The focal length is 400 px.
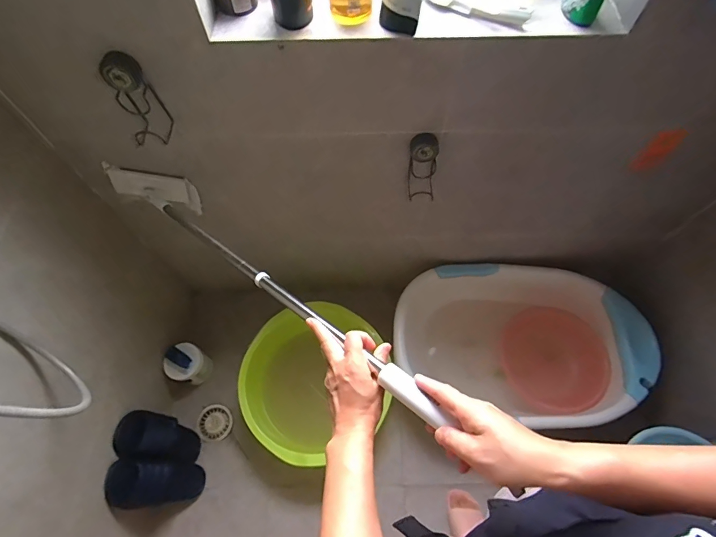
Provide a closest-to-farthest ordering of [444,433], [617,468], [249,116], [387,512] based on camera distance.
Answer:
[617,468], [444,433], [249,116], [387,512]

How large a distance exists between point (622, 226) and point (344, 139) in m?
0.843

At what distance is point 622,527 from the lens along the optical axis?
30.5 centimetres

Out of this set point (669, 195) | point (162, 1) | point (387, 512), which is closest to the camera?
point (162, 1)

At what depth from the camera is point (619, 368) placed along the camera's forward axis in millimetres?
1178

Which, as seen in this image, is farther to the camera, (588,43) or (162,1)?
(588,43)

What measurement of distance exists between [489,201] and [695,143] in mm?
459

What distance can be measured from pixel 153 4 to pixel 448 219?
2.697 feet

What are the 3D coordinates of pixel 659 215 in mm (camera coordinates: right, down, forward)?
(824, -145, 1079)

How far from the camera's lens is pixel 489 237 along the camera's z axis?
1203 mm

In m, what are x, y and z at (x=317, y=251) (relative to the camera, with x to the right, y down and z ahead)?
(-0.128, -0.054, 1.258)

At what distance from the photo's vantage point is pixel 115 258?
1.063m

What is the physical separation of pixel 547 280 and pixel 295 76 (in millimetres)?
1001

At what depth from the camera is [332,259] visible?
1282 millimetres

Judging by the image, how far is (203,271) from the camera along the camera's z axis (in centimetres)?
136.6

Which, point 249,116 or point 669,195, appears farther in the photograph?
point 669,195

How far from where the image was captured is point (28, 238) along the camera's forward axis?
30.53 inches

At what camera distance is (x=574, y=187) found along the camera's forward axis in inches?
42.06

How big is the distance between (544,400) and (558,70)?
0.907m

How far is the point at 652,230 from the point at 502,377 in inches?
23.72

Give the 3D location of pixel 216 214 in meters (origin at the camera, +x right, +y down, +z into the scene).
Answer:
(-0.383, -0.144, 1.074)

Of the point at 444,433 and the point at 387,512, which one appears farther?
the point at 387,512

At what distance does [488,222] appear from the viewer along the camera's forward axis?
1.162 m
